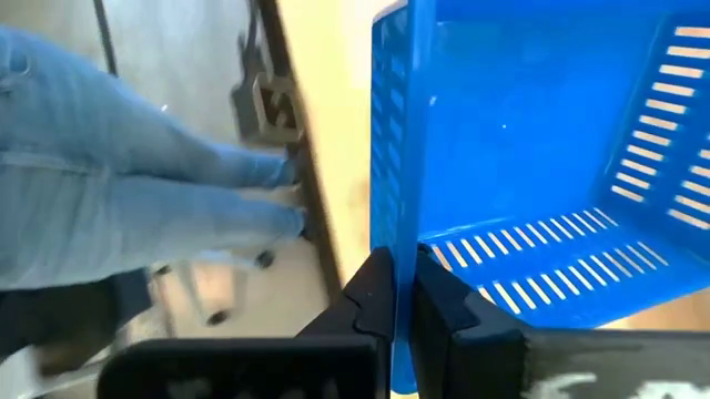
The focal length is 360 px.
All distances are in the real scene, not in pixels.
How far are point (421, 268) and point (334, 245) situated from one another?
21.6cm

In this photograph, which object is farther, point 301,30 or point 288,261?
point 288,261

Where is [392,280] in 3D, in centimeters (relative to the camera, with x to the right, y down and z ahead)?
(0.7, 1.8, 8.2)

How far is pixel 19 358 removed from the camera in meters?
0.755

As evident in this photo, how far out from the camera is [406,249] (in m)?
0.086

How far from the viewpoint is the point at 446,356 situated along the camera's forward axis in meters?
0.063

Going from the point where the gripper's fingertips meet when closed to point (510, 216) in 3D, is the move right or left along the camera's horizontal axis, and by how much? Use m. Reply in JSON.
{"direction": "right", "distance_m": 0.075}

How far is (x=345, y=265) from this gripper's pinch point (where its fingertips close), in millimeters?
191

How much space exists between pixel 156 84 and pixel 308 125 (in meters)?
1.664

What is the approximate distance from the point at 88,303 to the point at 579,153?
1139 mm

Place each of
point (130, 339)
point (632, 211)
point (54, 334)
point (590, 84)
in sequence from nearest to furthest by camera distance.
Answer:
point (590, 84) < point (632, 211) < point (54, 334) < point (130, 339)

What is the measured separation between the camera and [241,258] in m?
1.393

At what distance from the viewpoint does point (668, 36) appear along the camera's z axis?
0.174 m

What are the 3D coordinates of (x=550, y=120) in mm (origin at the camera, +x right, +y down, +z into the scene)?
(95, -41, 180)

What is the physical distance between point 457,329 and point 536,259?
0.476 ft

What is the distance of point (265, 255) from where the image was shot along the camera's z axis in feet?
4.498

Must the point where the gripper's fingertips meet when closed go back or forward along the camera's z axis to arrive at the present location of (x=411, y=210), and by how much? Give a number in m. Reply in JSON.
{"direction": "back", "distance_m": 0.026}

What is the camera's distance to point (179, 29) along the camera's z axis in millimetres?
1558

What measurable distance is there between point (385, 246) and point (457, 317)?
0.051 meters

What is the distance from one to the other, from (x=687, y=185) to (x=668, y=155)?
0.68 inches

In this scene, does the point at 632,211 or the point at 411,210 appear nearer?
the point at 411,210

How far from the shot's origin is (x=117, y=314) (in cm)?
94.5

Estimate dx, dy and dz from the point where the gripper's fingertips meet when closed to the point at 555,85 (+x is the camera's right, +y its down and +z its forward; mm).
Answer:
(82, -73, 62)

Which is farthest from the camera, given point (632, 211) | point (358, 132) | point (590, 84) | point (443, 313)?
point (358, 132)

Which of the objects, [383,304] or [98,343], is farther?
[98,343]

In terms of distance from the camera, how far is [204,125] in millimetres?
1508

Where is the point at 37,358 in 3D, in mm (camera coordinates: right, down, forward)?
(-773, 377, 852)
